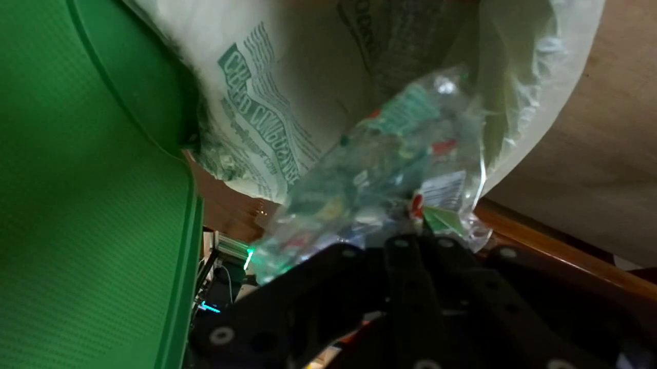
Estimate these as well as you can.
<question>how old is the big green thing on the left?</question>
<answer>can't tell from the photo</answer>
<question>Roughly how far is pixel <549, 263> from pixel <160, 333> in the actual scene?</question>
<answer>9.3 inches</answer>
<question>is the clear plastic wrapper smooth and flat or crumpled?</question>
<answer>it's crumpled.</answer>
<question>Measure how far the spot at pixel <98, 214> and pixel <96, 158> are from each other.</question>
<answer>1.2 inches</answer>
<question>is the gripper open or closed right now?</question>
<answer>it looks closed, pinching the clear plastic wrapper.</answer>
